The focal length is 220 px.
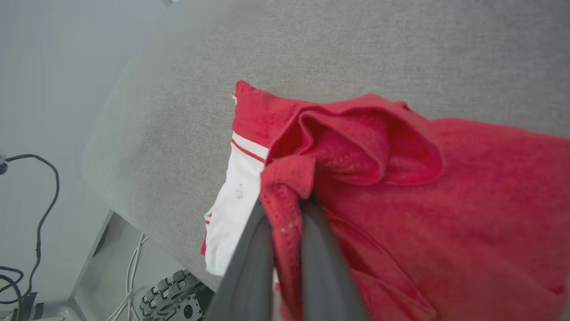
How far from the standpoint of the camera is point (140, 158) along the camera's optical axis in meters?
0.334

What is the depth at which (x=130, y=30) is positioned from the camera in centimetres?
77.8

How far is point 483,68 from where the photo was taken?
0.156m

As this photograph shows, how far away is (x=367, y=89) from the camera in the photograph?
0.631ft

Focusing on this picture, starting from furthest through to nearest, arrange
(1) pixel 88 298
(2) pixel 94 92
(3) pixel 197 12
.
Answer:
(1) pixel 88 298, (2) pixel 94 92, (3) pixel 197 12

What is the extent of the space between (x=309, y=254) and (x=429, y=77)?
178mm

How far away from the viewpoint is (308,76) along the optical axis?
0.228m

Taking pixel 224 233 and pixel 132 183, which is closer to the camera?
pixel 224 233

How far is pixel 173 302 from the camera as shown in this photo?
0.480 meters

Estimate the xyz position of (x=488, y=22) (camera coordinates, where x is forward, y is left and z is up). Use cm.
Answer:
(16.7, -16.4, 10.9)

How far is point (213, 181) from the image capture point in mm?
249

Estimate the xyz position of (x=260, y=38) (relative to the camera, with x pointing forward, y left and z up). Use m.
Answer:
(0.287, 0.032, 0.159)

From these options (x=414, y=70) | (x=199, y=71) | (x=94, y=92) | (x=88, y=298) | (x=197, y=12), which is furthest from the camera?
(x=88, y=298)

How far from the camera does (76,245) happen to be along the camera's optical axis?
856mm

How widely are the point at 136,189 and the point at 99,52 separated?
2.318 ft

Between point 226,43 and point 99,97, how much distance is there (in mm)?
724

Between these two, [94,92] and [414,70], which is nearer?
[414,70]

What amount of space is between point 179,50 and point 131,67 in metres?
0.177

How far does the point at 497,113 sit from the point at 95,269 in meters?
1.351

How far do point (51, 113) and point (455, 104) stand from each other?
1022mm

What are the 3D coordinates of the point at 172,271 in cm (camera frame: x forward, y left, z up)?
(71.2, 36.9, -37.1)

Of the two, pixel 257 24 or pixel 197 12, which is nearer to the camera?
pixel 257 24

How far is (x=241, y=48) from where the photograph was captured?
0.977 feet
